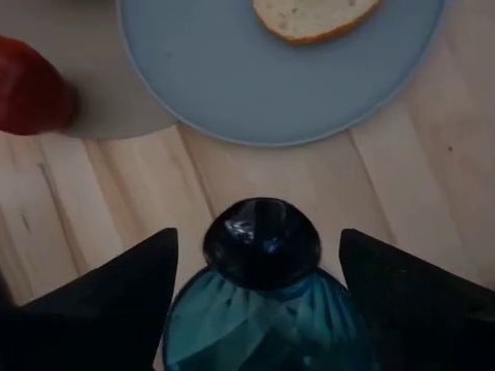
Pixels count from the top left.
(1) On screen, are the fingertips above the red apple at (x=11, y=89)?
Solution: no
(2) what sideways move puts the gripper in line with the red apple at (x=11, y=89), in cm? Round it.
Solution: 18 to the left
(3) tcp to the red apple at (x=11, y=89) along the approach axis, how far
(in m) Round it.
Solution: 0.16
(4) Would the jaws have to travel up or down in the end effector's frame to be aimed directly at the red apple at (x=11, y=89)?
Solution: up
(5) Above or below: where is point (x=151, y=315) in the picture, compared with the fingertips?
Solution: below
